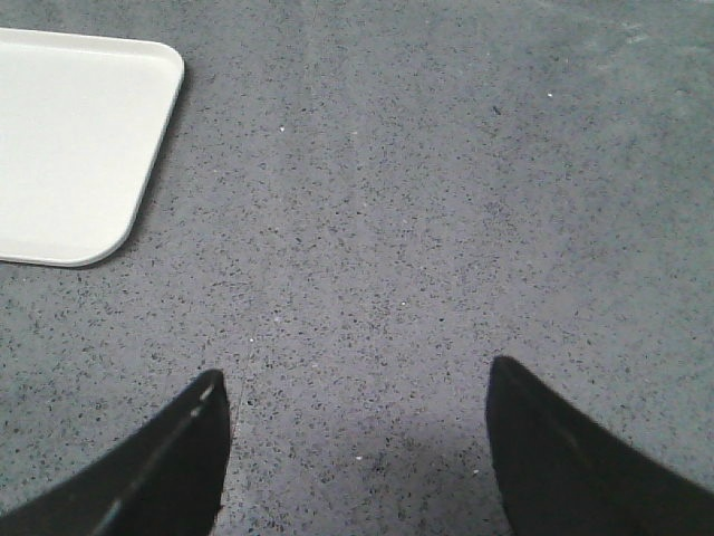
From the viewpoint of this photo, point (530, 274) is 38.3 centimeters away.
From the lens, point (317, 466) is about 30.9 centimeters away.
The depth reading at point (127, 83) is 46.0 centimeters.
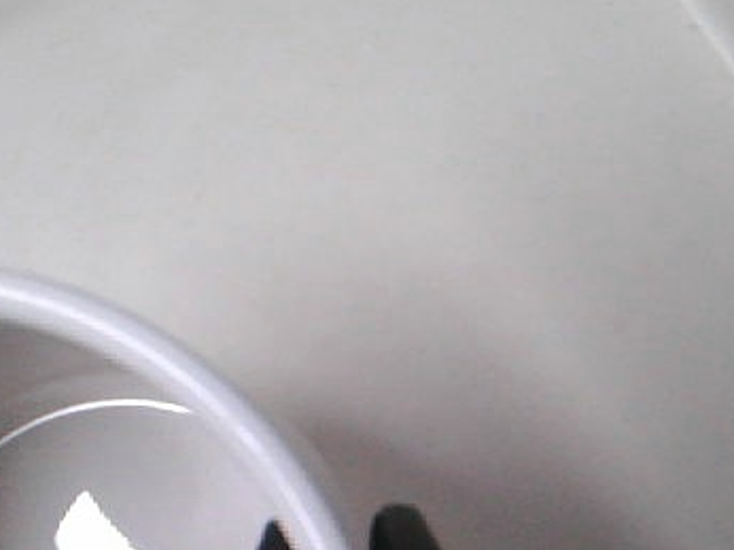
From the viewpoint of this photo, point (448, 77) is 24.3 centimeters away.
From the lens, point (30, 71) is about 24.6 centimeters away.
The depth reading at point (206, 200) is 23.8 centimeters.
